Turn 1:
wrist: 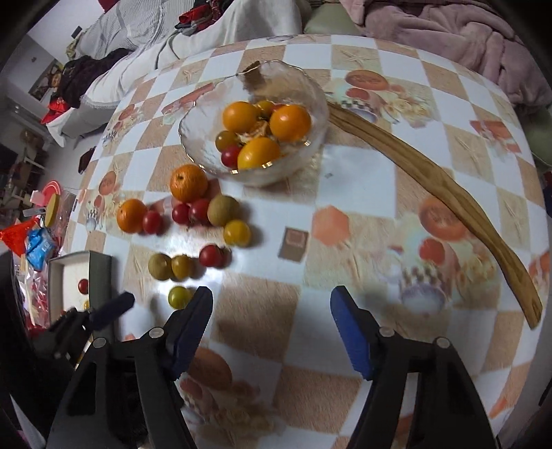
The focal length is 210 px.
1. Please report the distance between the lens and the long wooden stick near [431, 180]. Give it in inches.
5.4 in.
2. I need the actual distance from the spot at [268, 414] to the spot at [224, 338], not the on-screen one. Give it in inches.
3.2 in.
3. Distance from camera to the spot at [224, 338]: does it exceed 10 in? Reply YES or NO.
NO.
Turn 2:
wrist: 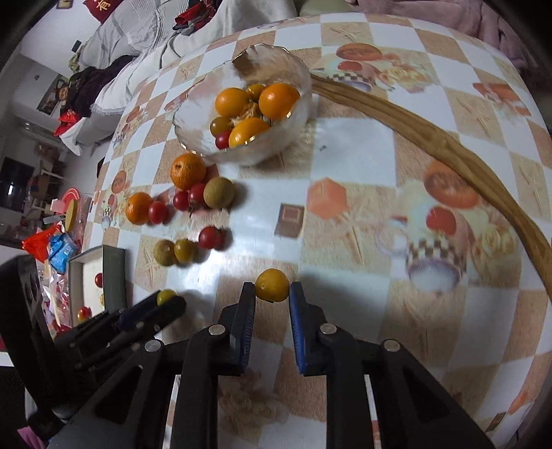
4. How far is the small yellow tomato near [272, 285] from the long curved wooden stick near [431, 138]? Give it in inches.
6.3 in.
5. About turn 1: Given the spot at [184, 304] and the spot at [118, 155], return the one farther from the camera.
The spot at [118, 155].
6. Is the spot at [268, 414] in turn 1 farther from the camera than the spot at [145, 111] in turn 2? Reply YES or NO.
NO.
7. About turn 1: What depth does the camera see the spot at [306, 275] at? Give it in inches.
6.2 in.
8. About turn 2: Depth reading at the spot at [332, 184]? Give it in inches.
5.9 in.
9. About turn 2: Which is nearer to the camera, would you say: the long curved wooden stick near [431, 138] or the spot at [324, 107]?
The long curved wooden stick near [431, 138].
